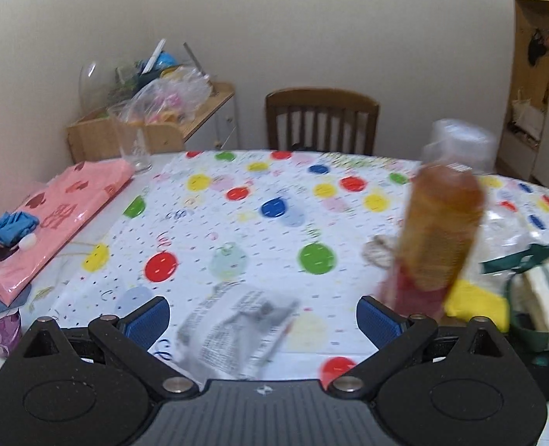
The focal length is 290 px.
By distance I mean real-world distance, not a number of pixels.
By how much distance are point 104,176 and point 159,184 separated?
0.386ft

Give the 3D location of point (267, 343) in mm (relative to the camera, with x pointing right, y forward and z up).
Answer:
(-5, 231, -101)

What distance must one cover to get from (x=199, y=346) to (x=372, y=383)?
0.539 feet

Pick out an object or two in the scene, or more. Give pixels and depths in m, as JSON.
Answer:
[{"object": "crumpled wrapper", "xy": [236, 328], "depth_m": 0.212}]

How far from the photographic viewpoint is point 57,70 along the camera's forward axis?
0.522 meters

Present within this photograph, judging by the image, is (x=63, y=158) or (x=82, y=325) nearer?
(x=82, y=325)

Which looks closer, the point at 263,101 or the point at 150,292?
the point at 150,292

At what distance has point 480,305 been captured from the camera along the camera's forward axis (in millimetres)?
221

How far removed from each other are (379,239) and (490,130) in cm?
125.0

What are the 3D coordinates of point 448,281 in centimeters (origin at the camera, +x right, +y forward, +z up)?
(14.0, 20.0, -4.6)

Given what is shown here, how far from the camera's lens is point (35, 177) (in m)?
0.515

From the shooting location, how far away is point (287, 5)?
2.886ft

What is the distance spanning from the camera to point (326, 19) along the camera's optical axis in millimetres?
902

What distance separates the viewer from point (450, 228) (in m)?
0.176

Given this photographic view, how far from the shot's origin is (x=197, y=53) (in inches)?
39.68

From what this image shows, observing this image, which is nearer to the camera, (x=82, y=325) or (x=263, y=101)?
(x=82, y=325)

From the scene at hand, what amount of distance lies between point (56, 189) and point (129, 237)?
0.296 meters

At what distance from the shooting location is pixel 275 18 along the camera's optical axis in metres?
0.917
